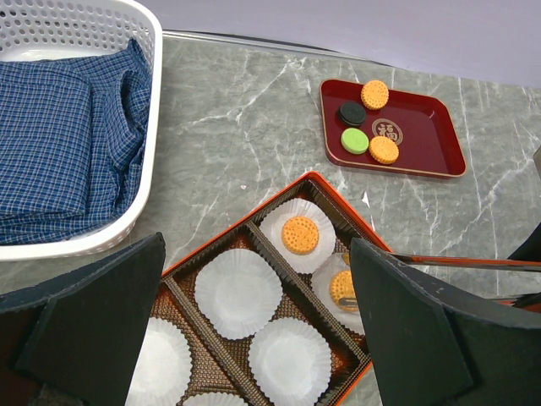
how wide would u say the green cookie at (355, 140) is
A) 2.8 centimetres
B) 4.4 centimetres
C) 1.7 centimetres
B
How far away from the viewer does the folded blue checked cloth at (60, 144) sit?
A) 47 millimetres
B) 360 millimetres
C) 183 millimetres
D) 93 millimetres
B
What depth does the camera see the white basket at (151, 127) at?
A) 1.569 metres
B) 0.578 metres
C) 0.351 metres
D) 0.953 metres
C
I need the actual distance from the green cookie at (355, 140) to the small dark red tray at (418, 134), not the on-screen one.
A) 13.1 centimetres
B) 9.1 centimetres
A
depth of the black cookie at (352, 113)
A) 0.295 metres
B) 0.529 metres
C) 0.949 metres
B
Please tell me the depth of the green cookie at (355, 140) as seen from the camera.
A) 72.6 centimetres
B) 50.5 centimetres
B
